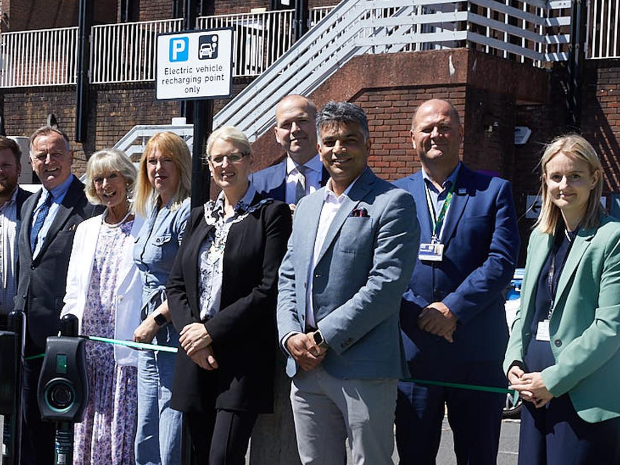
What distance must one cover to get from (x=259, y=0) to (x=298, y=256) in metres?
28.6

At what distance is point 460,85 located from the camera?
62.4ft

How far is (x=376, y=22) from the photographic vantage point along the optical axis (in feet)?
64.2

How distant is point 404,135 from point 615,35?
4101 mm

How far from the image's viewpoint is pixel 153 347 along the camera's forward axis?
250 inches

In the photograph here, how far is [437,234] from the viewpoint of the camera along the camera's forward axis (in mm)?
6225

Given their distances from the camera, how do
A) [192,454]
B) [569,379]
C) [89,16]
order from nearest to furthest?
[569,379]
[192,454]
[89,16]

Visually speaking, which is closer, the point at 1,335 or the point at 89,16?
the point at 1,335

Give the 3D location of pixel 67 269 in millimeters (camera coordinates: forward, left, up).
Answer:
(7306, 1319, -198)

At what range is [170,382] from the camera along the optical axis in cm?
642

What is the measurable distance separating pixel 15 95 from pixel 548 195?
81.2 feet

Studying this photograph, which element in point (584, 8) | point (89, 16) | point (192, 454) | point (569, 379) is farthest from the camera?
point (89, 16)

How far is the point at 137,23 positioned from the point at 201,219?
71.3 ft

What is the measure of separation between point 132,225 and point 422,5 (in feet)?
43.9

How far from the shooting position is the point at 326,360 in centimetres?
557

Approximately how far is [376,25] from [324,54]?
0.91 m

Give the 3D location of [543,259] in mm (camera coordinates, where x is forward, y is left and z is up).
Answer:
(5533, -928, -108)

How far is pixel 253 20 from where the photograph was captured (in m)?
27.8

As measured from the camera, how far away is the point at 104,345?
688cm

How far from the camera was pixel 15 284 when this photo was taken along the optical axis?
24.9ft

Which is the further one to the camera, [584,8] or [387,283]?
[584,8]

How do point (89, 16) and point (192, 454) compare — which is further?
point (89, 16)

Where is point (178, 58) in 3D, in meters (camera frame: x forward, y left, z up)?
(7.45, 0.72, 0.96)
